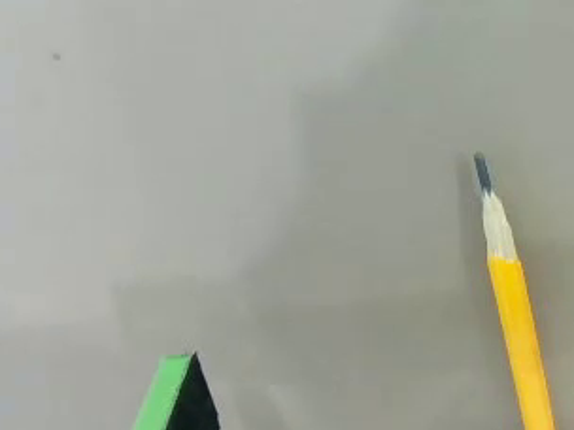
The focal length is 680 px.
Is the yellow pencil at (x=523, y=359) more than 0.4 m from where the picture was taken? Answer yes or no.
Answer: No.
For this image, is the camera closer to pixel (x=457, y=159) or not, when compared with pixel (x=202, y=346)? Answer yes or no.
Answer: Yes.
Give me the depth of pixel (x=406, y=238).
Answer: About 0.160 m.
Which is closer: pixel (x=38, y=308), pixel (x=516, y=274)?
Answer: Pixel (x=516, y=274).
